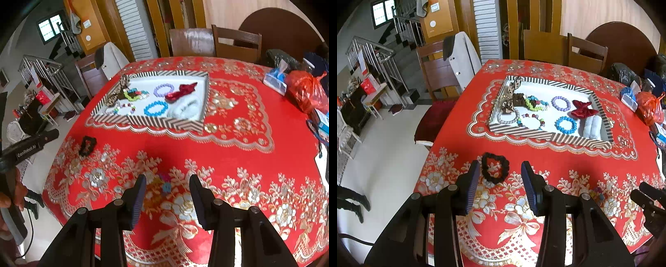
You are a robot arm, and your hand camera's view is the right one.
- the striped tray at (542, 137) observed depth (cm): 28
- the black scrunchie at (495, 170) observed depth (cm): 25
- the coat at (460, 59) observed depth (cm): 74
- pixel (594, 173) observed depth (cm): 23
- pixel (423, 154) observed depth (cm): 116
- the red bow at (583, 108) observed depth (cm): 31
